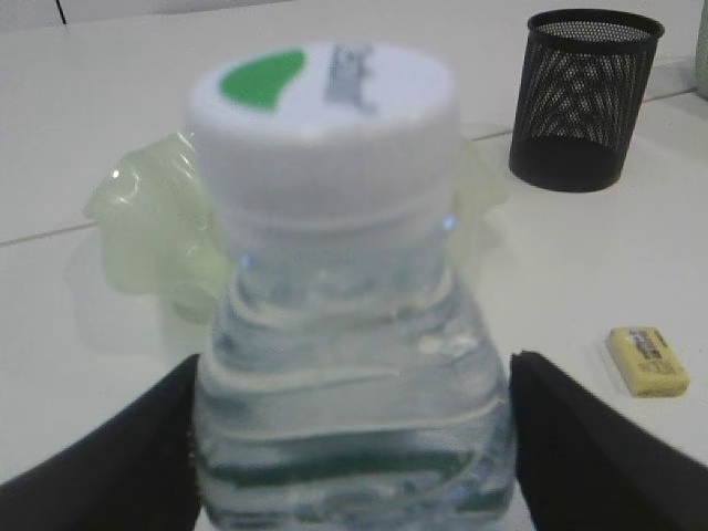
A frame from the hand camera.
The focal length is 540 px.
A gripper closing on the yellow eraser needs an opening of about 0.026 m.
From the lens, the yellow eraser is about 0.240 m away.
